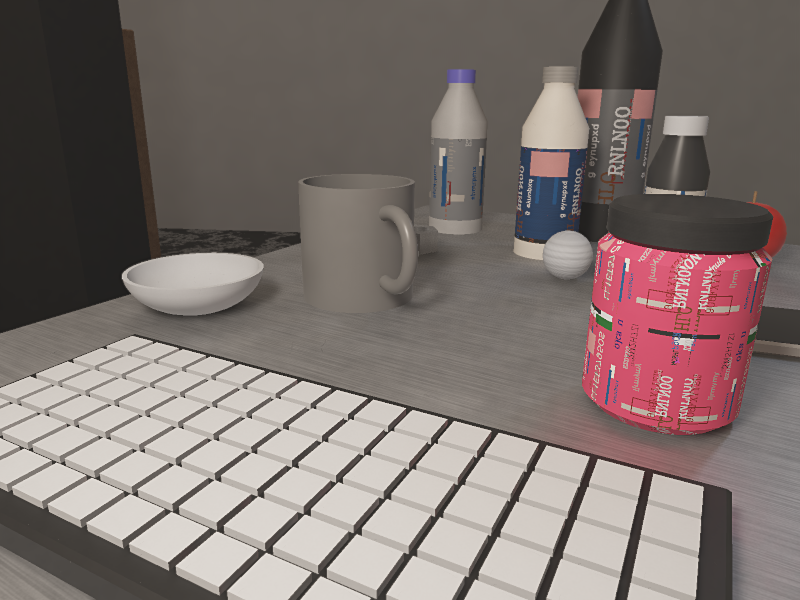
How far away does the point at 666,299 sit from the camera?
24.7 centimetres

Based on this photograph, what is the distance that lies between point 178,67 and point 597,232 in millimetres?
3653

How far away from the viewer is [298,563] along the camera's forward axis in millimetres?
173

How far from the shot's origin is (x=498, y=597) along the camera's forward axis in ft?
0.52

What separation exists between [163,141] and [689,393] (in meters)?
4.03

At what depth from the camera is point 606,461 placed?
0.719 ft

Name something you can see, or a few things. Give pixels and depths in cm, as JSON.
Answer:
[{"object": "bottle", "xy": [458, 158], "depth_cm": 62.9}, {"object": "keyboard", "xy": [325, 494], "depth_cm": 20.4}]

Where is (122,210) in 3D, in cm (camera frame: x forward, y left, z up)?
(133.0, 61.4, 19.8)

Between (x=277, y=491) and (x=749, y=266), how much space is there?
20.1cm

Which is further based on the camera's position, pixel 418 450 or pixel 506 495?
pixel 418 450

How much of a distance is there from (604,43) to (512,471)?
49.8 cm

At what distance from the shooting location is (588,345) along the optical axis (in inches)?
11.43

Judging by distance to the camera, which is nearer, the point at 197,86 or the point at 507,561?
the point at 507,561

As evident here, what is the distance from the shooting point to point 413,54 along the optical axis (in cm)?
349.5

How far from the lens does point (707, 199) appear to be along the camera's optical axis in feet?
0.92

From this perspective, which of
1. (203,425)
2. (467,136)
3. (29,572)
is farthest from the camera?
(467,136)

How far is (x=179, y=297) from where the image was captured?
0.38 m

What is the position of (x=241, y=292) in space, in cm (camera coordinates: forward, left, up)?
(40.0, 10.5, 0.5)
